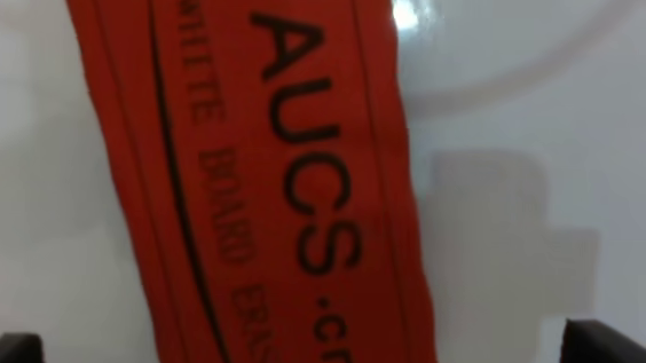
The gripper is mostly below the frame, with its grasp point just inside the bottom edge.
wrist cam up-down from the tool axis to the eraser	up: 2.7 centimetres
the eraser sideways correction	left: 0.7 centimetres
